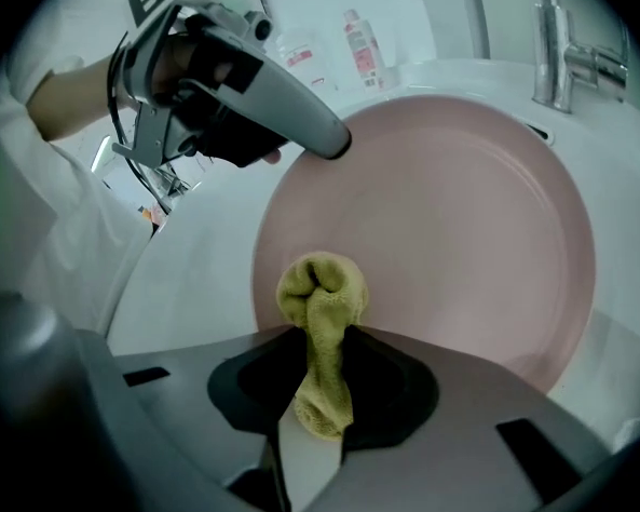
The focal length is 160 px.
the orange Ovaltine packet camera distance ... No orange Ovaltine packet visible.
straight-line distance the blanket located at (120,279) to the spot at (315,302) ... Not in this picture.
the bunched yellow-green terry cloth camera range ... 9.1 cm.
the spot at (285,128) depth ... 7.1 cm.
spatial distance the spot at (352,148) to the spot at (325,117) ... 2.9 cm.
